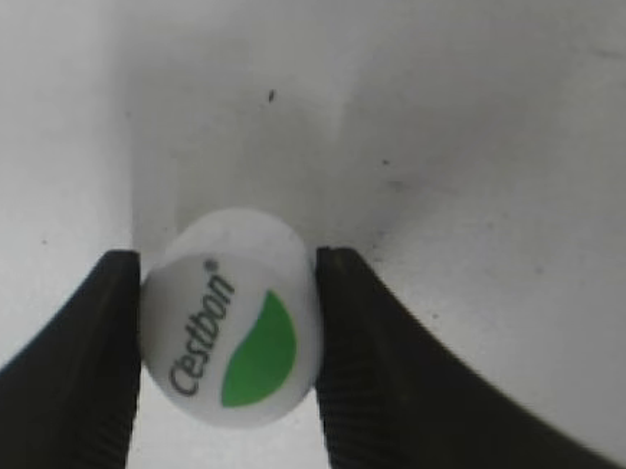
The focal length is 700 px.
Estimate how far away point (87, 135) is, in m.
0.125
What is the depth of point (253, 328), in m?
0.109
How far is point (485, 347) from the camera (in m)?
0.130
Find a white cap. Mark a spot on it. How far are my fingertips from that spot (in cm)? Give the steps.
Where the fingertips would meet: at (231, 303), depth ≈ 12.1 cm
White cap: at (230, 337), depth ≈ 11.0 cm
Ahead = object depth - fingertip depth = 11.0 - 12.1 = -1.1 cm
Right of the fingertips ≈ 0.0 cm
Down from the fingertips ≈ 0.3 cm
Total distance = √(ahead² + right² + down²) = √((-1.1)² + 0.0² + 0.3²) = 1.1 cm
